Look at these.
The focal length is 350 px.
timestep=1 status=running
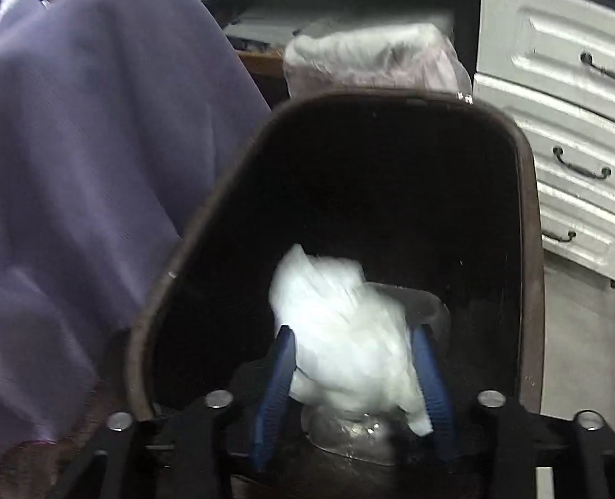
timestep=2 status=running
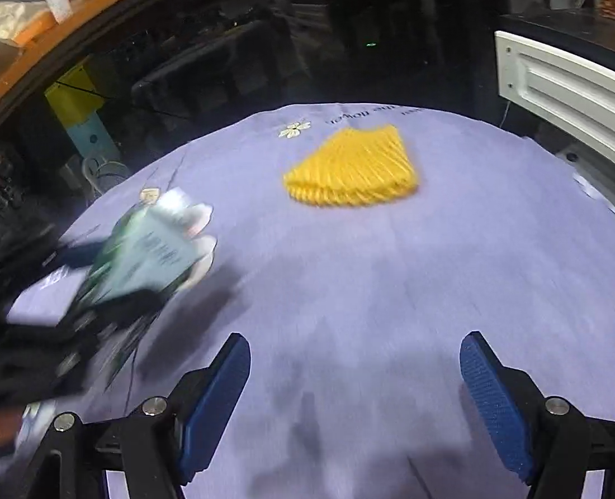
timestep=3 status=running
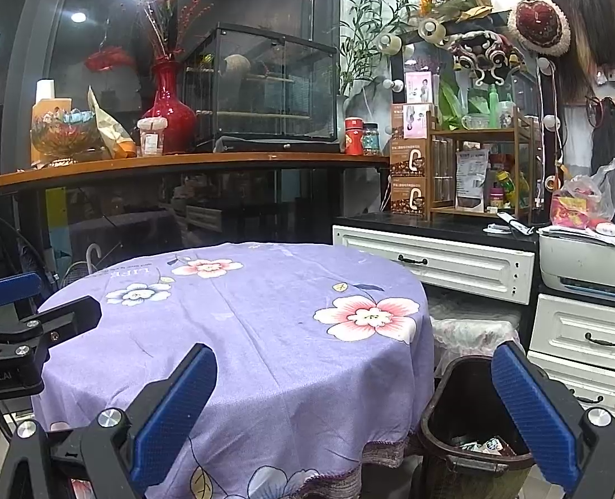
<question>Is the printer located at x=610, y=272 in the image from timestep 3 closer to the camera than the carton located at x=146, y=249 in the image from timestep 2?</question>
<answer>Nope.</answer>
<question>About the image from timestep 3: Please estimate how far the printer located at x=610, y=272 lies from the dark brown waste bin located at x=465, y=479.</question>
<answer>Approx. 597 mm.</answer>
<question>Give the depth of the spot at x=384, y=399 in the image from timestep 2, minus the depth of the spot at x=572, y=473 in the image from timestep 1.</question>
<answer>113 mm.</answer>
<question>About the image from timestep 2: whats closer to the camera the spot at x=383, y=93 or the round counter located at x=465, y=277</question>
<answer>The round counter located at x=465, y=277.</answer>
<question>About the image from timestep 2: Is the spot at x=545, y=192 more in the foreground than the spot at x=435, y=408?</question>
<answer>Nope.</answer>
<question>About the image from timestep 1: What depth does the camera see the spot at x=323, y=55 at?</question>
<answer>Approx. 569 mm.</answer>
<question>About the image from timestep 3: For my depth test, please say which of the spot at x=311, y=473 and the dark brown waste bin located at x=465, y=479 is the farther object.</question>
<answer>The dark brown waste bin located at x=465, y=479.</answer>
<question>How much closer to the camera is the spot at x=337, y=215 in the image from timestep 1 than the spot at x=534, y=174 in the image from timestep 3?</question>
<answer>610 mm.</answer>
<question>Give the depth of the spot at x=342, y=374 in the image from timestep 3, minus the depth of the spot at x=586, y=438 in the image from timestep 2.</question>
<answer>300 mm.</answer>
